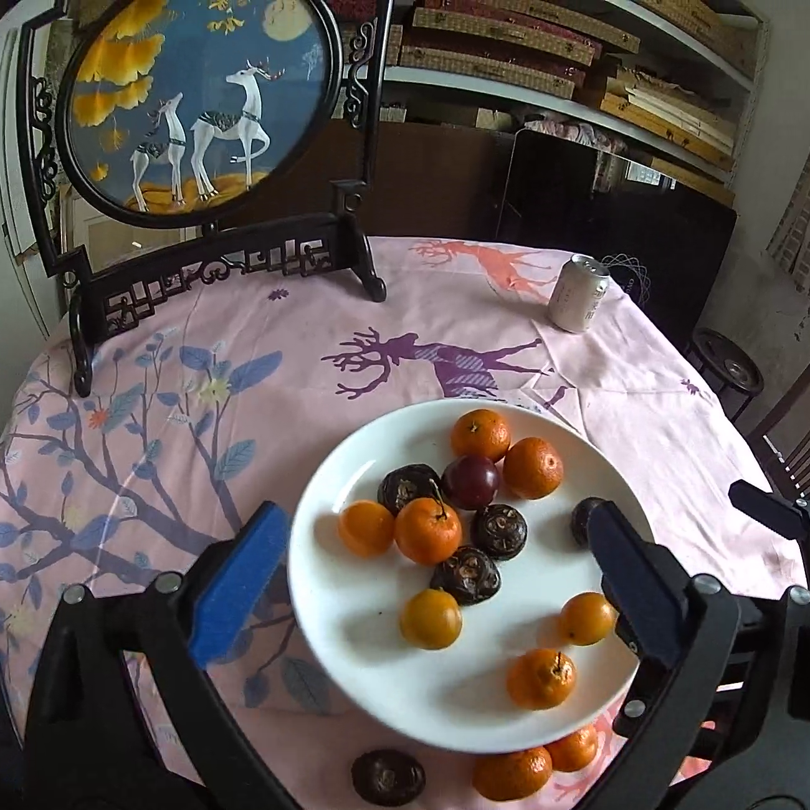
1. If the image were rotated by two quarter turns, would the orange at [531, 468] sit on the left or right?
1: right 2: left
2: left
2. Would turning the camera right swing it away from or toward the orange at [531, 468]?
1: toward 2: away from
1: toward
